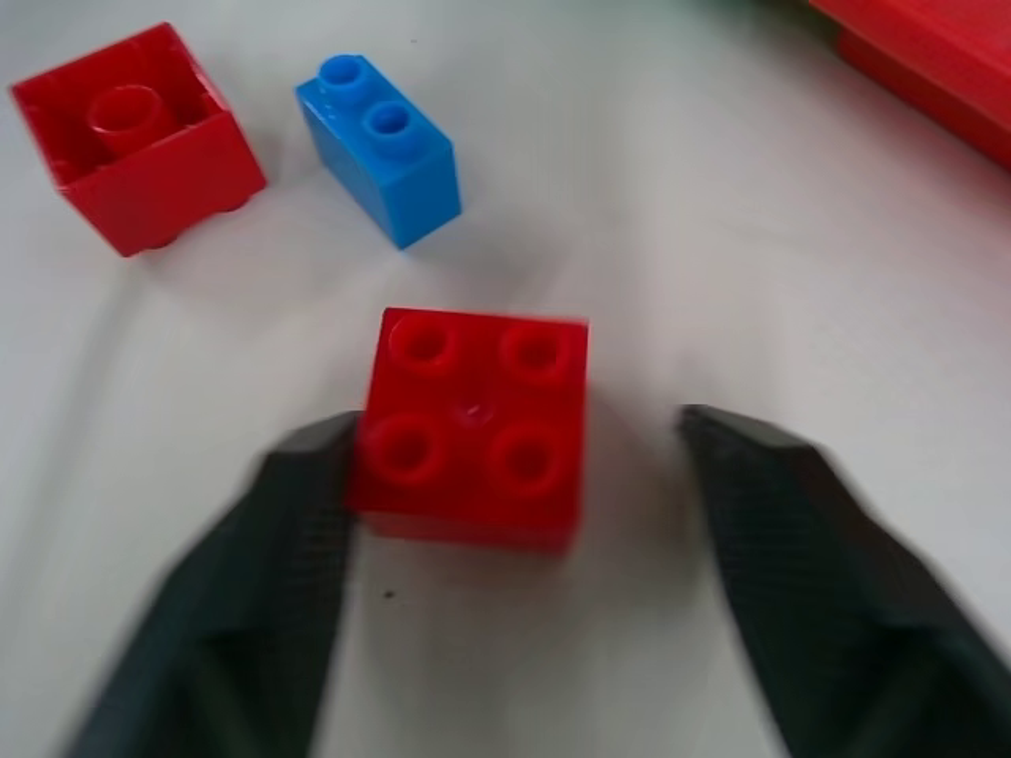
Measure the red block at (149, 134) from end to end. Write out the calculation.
True span ≈ 3.3 cm
Edges: (54, 182), (224, 97)
Span in the image = √((224 - 54)² + (182 - 97)²) = 190 px
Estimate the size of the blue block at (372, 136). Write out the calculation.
True span ≈ 3.6 cm
Edges: (318, 75), (447, 220)
Span in the image = √((447 - 318)² + (220 - 75)²) = 194 px
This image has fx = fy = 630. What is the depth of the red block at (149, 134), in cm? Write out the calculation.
Depth = focal length · true span / span in the image = 630 · 3.3 / 190 = 10.9 cm
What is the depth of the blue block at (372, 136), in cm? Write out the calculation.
Depth = focal length · true span / span in the image = 630 · 3.6 / 194 = 11.7 cm
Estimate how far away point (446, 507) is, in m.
0.084
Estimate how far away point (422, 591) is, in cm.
9.7
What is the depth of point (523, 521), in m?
0.083
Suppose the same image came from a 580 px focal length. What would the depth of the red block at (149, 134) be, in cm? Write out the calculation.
Depth = focal length · true span / span in the image = 580 · 3.3 / 190 = 10.1 cm
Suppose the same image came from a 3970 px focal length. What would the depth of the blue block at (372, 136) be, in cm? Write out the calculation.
Depth = focal length · true span / span in the image = 3970 · 3.6 / 194 = 73.7 cm
